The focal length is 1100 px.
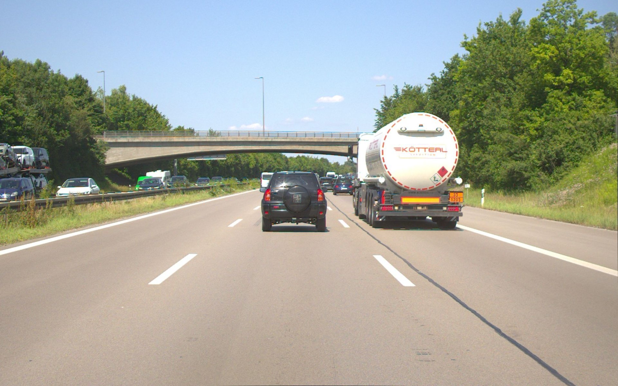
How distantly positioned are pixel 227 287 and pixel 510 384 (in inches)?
282

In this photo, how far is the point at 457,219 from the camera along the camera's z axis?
31.4 m

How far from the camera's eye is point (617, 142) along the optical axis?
6369cm

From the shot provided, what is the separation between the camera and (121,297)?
1350cm

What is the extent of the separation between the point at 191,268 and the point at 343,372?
9610mm

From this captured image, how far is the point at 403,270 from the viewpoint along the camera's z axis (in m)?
17.8

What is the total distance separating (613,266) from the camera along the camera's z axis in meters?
19.7

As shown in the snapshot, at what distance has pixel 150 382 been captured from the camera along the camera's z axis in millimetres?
8039

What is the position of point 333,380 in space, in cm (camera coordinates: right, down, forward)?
(20, 141, 818)

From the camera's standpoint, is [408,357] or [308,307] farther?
[308,307]

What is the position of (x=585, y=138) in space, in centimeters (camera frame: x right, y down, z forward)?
(1609, -291, 6355)

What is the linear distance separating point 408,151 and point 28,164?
50170 millimetres

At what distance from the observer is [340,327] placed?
11119 mm

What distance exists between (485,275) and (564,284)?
5.93 ft

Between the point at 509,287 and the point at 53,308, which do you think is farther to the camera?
the point at 509,287

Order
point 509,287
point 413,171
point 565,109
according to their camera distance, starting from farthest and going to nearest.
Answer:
point 565,109 > point 413,171 > point 509,287

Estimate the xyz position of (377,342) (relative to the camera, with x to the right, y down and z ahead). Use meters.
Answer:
(0.65, 1.41, 10.18)

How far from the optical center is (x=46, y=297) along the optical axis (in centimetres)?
1348

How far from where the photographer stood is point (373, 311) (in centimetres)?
1246

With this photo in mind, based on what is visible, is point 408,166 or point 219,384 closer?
point 219,384

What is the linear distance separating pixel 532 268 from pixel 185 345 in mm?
10269

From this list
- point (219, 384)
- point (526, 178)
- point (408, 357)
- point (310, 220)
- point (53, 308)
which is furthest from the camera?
point (526, 178)

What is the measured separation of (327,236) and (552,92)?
46155 mm
